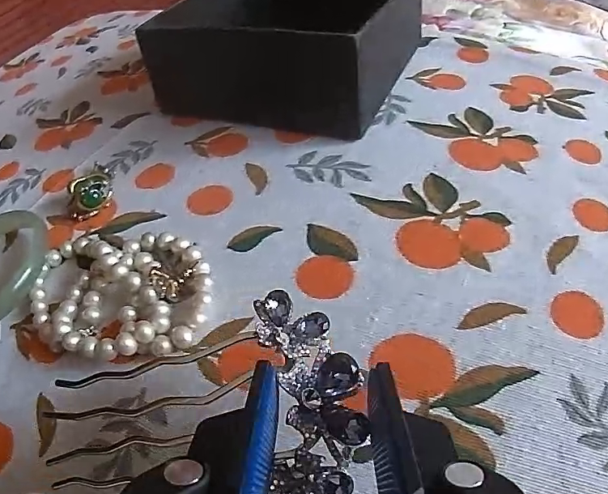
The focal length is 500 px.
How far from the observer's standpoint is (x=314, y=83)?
225 mm

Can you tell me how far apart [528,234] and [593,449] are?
0.09m

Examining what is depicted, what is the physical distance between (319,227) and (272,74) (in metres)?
0.08

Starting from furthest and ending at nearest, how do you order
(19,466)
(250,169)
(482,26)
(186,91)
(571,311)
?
(482,26) → (186,91) → (250,169) → (571,311) → (19,466)

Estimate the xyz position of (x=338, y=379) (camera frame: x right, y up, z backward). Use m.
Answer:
(0.008, -0.033, -0.120)

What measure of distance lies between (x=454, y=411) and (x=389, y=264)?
6.3 cm

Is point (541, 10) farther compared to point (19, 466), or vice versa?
point (541, 10)

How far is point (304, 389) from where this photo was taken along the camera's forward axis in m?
0.12

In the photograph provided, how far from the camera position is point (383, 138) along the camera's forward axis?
0.24 metres

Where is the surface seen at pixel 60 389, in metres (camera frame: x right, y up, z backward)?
(-0.088, -0.051, -0.159)

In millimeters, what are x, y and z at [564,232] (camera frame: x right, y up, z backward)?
(106, 6, -185)

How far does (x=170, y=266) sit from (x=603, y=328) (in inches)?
6.44

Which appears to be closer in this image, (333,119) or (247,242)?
(247,242)

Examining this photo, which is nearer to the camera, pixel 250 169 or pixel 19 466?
pixel 19 466

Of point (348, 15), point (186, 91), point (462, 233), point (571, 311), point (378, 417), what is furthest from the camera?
point (348, 15)

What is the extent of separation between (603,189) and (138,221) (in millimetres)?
213

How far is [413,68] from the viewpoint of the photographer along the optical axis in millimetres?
291

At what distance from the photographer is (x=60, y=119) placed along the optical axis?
11.95 inches

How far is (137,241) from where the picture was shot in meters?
0.20

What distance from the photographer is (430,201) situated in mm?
205

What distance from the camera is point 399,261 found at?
0.18m

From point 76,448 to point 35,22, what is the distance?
1.06 m

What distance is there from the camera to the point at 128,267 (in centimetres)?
18.7
